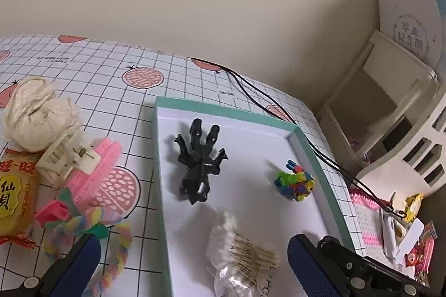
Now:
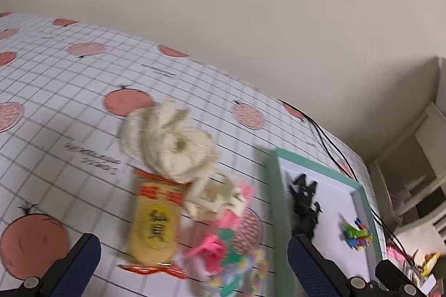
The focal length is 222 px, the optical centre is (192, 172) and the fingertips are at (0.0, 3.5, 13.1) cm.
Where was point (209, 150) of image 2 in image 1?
[68, 114]
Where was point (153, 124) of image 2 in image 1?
[16, 103]
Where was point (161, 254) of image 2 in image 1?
[7, 222]
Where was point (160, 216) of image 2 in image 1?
[8, 186]
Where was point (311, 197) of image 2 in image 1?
[211, 145]
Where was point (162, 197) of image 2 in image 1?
[14, 168]
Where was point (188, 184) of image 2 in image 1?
[42, 152]
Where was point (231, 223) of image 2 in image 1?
[82, 183]
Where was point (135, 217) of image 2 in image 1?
out of view
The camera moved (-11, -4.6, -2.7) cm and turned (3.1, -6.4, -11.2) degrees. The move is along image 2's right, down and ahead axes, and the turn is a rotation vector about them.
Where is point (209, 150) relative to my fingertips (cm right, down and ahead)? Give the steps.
Same point in image 1: (68, 114)
Lens distortion: too large to triangulate
Estimated depth ≈ 23.9 cm
Right of the camera = (x - centre x) · depth / focal length = (209 - 192) · 23.9 / 222 = 1.8 cm
Down from the camera = (y - centre y) · depth / focal length = (150 - 172) · 23.9 / 222 = -2.4 cm
Offset = (right, down, depth) - fingertips = (1.8, -2.4, 23.9) - (0.0, 3.5, 13.1) = (1.8, -5.9, 10.8) cm
Would closing now pinch that exact spot? no
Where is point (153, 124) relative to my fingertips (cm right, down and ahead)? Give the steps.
Same point in image 1: (16, 103)
Lens distortion: too large to triangulate
Estimated depth ≈ 20.9 cm
Right of the camera ≈ -3.8 cm
Down from the camera ≈ -4.7 cm
Offset = (right, down, depth) - fingertips = (-3.8, -4.7, 20.9) - (0.0, 3.5, 13.1) = (-3.8, -8.2, 7.8) cm
Would closing now pinch that exact spot? no
